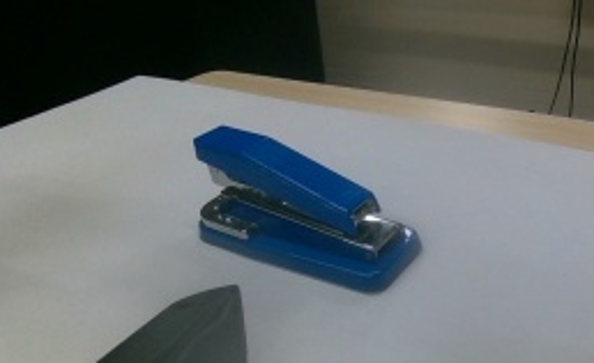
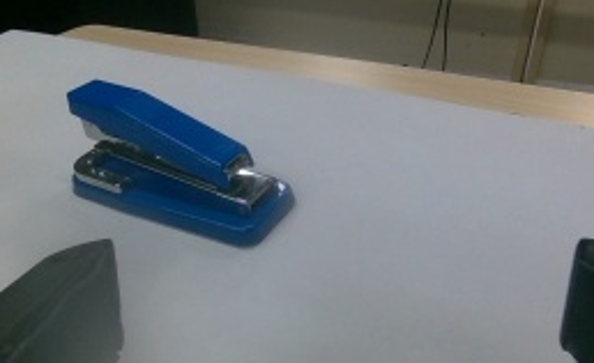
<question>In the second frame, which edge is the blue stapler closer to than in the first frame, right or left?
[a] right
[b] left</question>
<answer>[b] left</answer>
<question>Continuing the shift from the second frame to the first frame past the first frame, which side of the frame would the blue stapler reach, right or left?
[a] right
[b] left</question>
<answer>[a] right</answer>
